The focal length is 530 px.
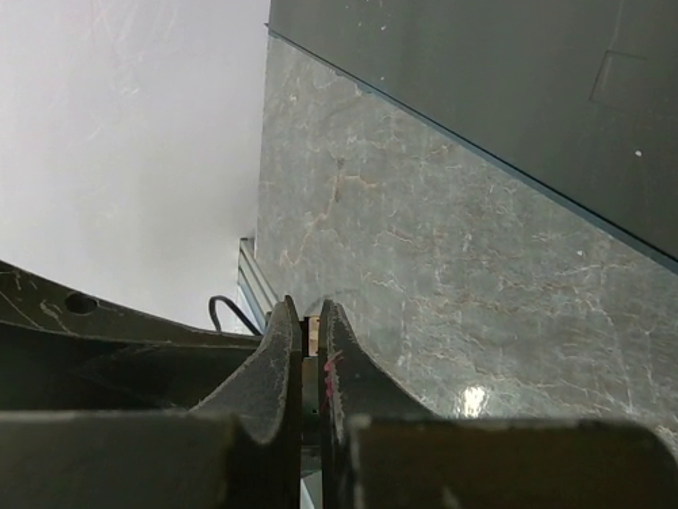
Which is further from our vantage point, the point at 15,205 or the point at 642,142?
the point at 15,205

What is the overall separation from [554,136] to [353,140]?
0.255 meters

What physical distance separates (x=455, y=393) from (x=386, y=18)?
0.193 metres

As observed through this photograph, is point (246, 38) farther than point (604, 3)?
Yes

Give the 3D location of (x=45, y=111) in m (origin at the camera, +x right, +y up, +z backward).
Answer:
(-0.373, 0.181, -0.650)

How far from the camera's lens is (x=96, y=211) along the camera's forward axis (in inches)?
28.31

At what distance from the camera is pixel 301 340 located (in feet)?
0.366

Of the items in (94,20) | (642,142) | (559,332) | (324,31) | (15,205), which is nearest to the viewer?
(642,142)

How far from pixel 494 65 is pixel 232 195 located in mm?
631

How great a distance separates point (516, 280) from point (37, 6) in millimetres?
648

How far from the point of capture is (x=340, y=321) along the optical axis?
0.411ft

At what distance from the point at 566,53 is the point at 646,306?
0.088m

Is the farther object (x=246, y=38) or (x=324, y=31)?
(x=246, y=38)

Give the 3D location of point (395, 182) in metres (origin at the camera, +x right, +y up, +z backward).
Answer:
(0.036, 0.047, -0.340)

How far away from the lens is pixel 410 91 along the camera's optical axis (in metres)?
0.233

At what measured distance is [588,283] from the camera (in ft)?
0.655

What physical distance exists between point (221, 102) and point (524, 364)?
23.50 inches

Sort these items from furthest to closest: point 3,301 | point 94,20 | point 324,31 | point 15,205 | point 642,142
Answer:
1. point 15,205
2. point 94,20
3. point 324,31
4. point 3,301
5. point 642,142

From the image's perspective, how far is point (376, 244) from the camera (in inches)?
14.47

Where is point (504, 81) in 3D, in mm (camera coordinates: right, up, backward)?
(55, 57, -175)

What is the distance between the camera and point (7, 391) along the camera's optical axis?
0.530ft

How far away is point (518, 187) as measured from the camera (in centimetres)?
23.3

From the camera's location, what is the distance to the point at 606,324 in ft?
0.631
